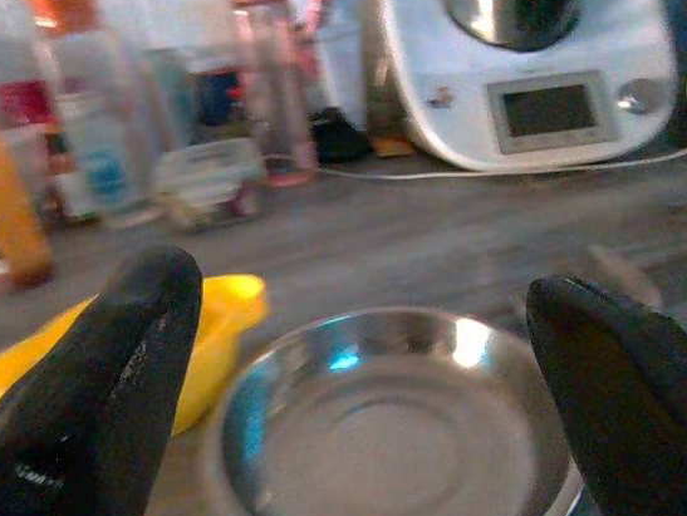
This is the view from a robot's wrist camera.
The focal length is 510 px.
Input: please estimate depth for pixel (251, 480)
Measure in mm.
Output: 214
Input: please estimate depth for pixel (617, 259)
Measure in mm.
Output: 367
Input: please estimate depth for pixel (642, 457)
Measure in mm.
Output: 69
Input: please estimate depth for pixel (554, 101)
Measure in mm.
Output: 523
Input: please estimate depth for pixel (685, 473)
Measure in mm.
Output: 62
Input: please estimate depth for pixel (52, 173)
Measure in mm.
Output: 552
